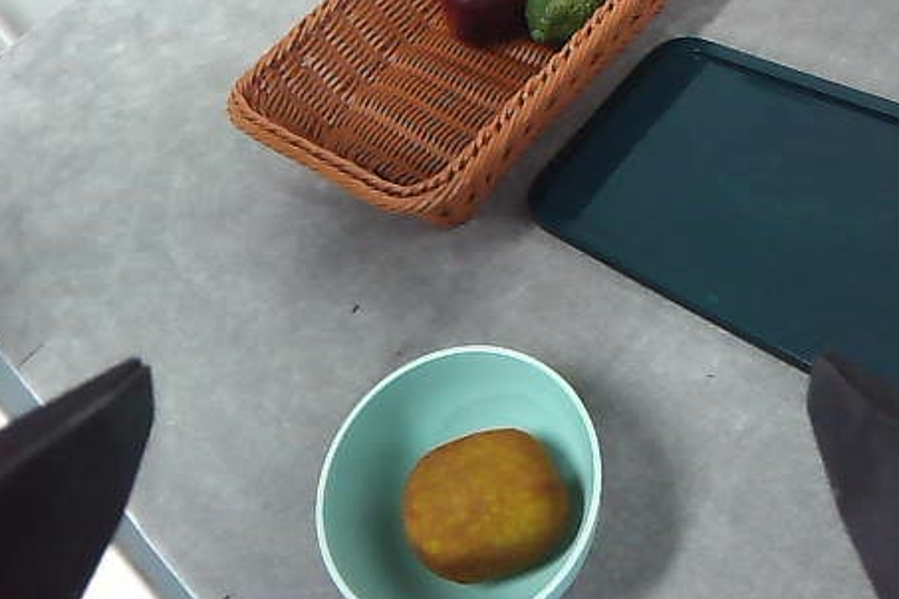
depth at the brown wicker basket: 0.604 m.
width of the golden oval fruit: 0.068 m.
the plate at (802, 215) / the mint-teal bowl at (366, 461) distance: 0.249 m.
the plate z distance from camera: 0.461 m.
